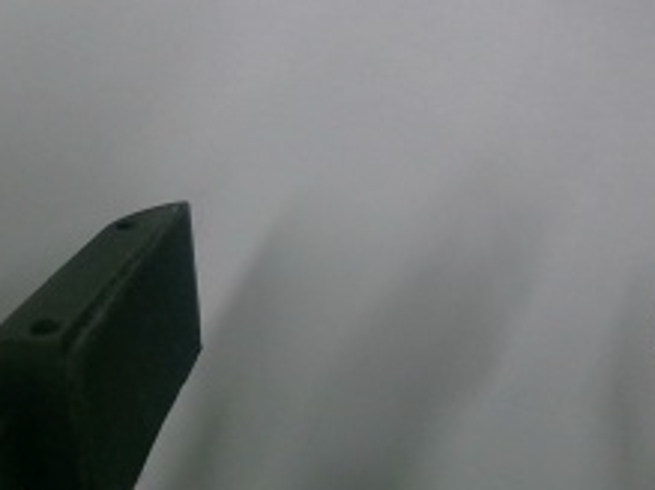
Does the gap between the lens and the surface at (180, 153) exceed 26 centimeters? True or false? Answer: false
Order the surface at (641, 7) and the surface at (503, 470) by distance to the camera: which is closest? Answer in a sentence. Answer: Between the surface at (641, 7) and the surface at (503, 470), the one more in the foreground is the surface at (503, 470).
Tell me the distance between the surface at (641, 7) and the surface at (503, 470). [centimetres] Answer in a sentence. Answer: The direct distance between the surface at (641, 7) and the surface at (503, 470) works out to 11.0 centimeters.
